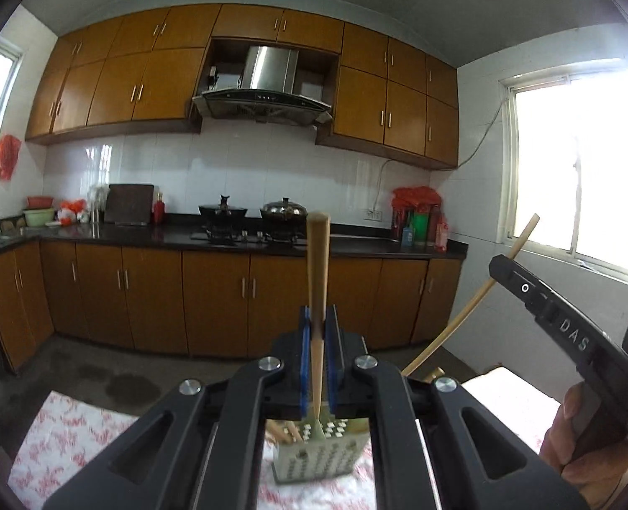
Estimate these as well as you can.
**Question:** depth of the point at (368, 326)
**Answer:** Close to 64.7 inches.

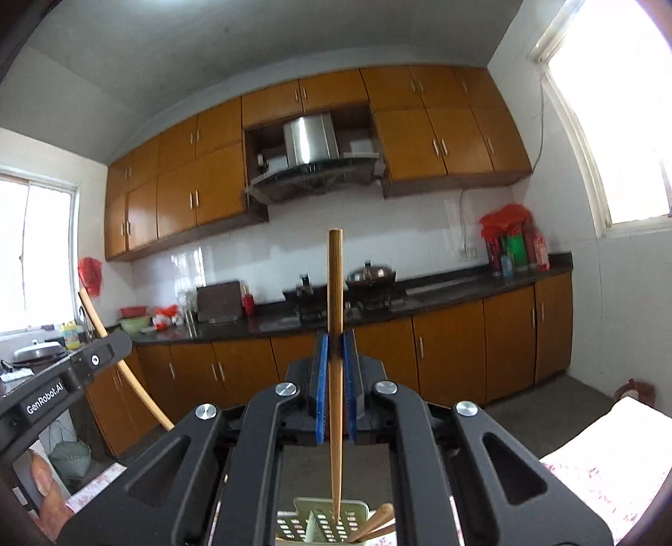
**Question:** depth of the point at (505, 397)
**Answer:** Close to 49.4 inches.

